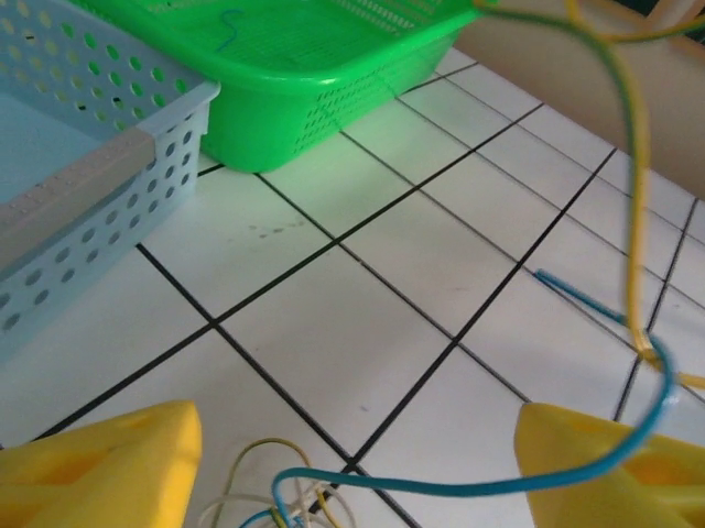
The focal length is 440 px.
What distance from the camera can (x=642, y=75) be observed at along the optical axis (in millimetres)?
513

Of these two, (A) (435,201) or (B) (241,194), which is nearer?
(B) (241,194)

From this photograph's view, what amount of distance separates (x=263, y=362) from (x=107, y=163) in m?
0.117

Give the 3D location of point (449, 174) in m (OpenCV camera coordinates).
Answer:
(0.087, -0.080, 0.379)

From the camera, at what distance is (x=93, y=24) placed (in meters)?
0.234

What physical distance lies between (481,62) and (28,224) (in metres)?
0.616

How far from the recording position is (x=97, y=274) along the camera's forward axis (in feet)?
0.737

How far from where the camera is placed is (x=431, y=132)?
1.366 ft

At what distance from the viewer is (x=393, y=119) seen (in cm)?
41.3

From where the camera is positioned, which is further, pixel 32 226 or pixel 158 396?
pixel 158 396

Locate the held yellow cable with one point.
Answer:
[632, 220]

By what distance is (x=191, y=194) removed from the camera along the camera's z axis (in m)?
0.278

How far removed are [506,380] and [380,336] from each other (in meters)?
0.079

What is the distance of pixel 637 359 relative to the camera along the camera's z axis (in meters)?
0.295

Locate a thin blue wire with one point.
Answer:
[228,24]

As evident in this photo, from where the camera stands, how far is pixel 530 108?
51.2 centimetres

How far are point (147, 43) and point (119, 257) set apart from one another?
0.116 m

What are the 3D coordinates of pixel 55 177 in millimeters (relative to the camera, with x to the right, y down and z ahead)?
(-109, -33, 159)

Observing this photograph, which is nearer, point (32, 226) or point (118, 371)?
point (32, 226)
